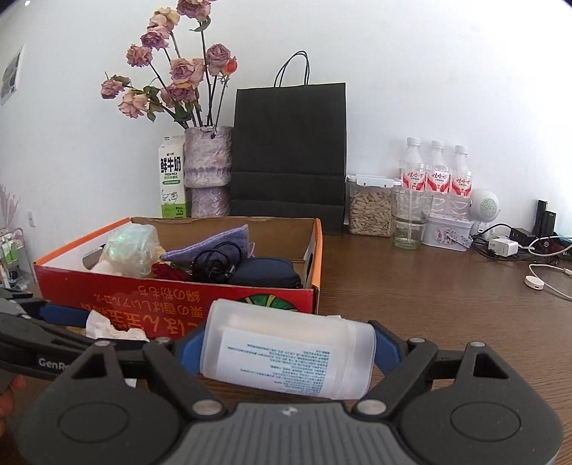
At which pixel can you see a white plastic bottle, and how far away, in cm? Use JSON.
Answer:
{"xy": [290, 356], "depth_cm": 10.6}

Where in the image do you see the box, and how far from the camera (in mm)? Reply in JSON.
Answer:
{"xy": [177, 300], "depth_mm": 207}

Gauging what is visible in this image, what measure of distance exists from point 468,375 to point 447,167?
2.069 ft

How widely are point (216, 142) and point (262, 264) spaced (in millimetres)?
427

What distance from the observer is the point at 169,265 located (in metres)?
0.296

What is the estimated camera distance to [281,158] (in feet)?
1.939

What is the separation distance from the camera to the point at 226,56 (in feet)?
1.625

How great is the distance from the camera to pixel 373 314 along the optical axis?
0.938 ft

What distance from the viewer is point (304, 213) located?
600mm

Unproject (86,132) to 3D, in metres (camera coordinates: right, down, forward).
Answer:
(-0.779, -0.413, 0.844)

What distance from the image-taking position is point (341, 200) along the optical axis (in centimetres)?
57.0

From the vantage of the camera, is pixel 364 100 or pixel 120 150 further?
pixel 120 150

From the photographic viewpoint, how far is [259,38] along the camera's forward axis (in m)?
0.623

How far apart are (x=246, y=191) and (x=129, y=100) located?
35.8 centimetres

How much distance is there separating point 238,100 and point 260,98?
0.173 ft

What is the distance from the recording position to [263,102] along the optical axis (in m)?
0.579

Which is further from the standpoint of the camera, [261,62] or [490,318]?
[261,62]

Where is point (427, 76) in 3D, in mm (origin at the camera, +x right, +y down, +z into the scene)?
(343, -396, 551)

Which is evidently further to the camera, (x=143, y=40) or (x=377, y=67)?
(x=377, y=67)
